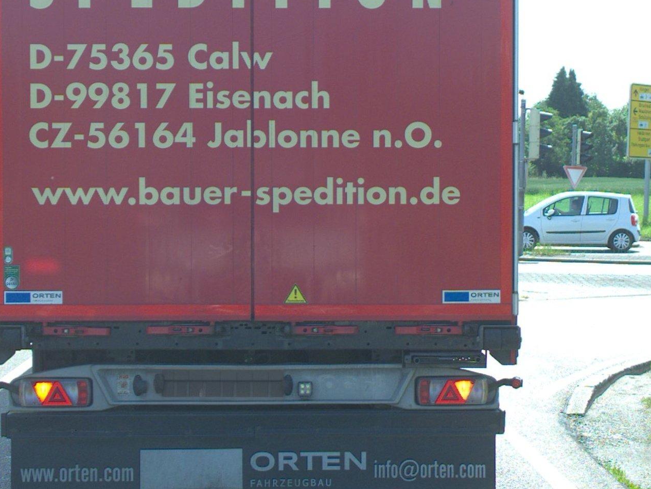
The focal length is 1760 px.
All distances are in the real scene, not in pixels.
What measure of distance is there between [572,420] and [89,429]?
4.93 m

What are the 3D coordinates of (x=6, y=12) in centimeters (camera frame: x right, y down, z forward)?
(-150, -108, 826)

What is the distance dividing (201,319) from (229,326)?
22 cm

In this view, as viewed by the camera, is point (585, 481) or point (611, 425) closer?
point (585, 481)

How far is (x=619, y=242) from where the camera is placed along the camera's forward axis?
46407 mm

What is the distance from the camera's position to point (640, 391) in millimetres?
14517

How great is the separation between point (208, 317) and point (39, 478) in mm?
1124

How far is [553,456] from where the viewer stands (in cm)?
1071

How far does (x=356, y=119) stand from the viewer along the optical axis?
8377mm

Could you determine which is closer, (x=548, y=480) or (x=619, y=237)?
(x=548, y=480)

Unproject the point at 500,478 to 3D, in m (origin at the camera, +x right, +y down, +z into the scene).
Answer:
(0.84, 1.12, 8.48)

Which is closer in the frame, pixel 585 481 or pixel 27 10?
pixel 27 10

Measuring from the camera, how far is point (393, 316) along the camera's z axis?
8.38 metres

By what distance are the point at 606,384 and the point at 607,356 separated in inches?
136

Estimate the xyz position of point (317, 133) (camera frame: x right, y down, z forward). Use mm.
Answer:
(-37, -531, 8455)

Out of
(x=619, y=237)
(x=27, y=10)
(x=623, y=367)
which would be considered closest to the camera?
(x=27, y=10)

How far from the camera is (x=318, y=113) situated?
8395 mm

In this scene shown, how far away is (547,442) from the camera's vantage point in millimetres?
11205

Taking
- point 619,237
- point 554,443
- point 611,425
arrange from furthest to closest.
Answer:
1. point 619,237
2. point 611,425
3. point 554,443

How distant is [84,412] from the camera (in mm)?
8513

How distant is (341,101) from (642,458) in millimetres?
3952

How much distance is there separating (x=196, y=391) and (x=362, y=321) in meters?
0.90

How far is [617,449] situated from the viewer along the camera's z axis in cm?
1144
